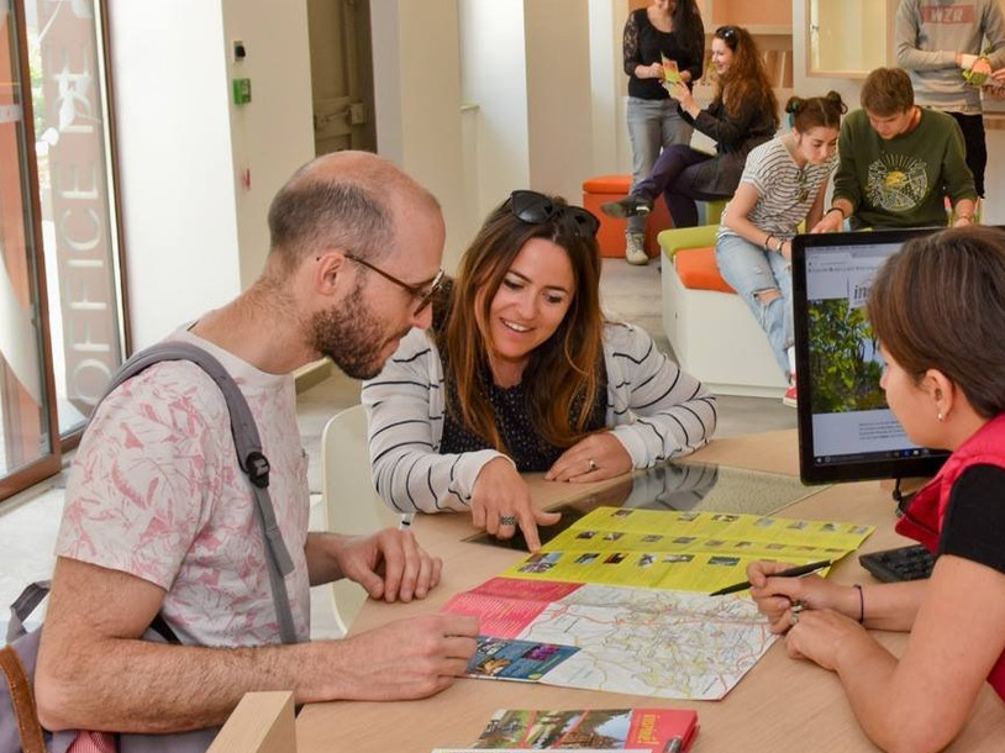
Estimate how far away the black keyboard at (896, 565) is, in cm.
229.3
